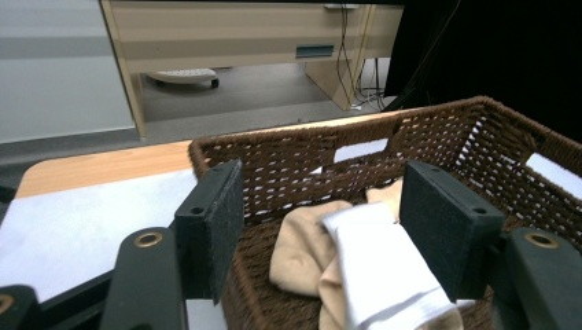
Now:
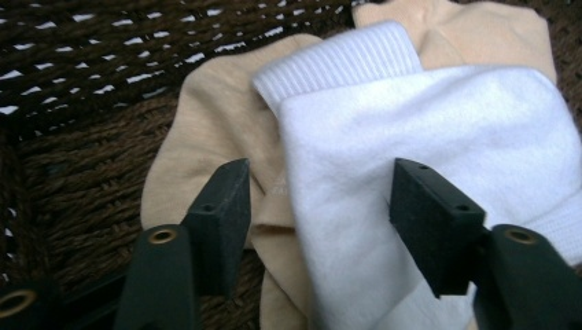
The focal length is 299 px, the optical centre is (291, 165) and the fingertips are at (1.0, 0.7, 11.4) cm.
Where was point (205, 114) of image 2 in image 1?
[294, 232]
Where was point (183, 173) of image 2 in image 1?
[286, 257]
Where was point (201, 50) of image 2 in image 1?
[290, 202]
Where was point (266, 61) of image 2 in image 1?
[324, 211]
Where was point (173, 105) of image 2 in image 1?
[276, 226]
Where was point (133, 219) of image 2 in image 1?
[258, 277]
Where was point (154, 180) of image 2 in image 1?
[274, 259]
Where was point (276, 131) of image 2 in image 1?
[331, 242]
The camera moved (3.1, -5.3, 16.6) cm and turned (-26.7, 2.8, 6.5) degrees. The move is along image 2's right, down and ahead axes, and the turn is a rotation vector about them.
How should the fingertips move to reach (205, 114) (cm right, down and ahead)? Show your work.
In image 1: (294, 232)
Lens distortion: small
With the camera's turn undone = (294, 232) rotated by (26.7, -2.8, -6.5) degrees = (279, 90)
Parallax in x = 279 - 205 = 74 px
Pixels from centre = 279 - 291 = -12 px
Depth = (focal length * move right - pixels from centre * move ahead) / parallax = (299 * 3.1 - (-12) * 16.6) / 74 = (926.9 - (-199.2)) / 74 = 1126.1 / 74 = 15.2 cm
Right of the camera = (x - centre x) * depth / focal length = (205 - 291) * 15.2 / 299 = -4.4 cm
Down from the camera = (y - centre y) * depth / focal length = (114 - 165) * 15.2 / 299 = -2.6 cm
Offset = (right, down, depth) - fingertips = (-4.4, -2.6, 15.2) - (1.0, 0.7, 11.4) = (-5.4, -3.3, 3.8) cm
If I closed now, would that point be between the fingertips? no
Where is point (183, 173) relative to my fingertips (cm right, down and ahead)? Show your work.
In image 1: (286, 257)
Lens distortion: small
With the camera's turn undone = (286, 257) rotated by (26.7, -2.8, -6.5) degrees = (274, 116)
Parallax in x = 274 - 183 = 91 px
Pixels from centre = 274 - 291 = -17 px
Depth = (focal length * move right - pixels from centre * move ahead) / parallax = (299 * 3.1 - (-17) * 16.6) / 91 = (926.9 - (-282.2)) / 91 = 1209.1 / 91 = 13.3 cm
Right of the camera = (x - centre x) * depth / focal length = (183 - 291) * 13.3 / 299 = -4.8 cm
Down from the camera = (y - centre y) * depth / focal length = (173 - 165) * 13.3 / 299 = 0.4 cm
Offset = (right, down, depth) - fingertips = (-4.8, 0.4, 13.3) - (1.0, 0.7, 11.4) = (-5.8, -0.3, 1.9) cm
If I closed now, would that point be between the fingertips? no
